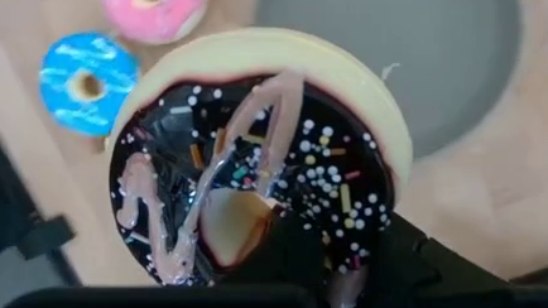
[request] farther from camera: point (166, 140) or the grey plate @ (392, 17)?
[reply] The grey plate @ (392, 17)
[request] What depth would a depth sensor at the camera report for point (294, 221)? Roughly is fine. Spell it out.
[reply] Eight centimetres
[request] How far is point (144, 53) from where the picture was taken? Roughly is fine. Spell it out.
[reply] Thirty-four centimetres
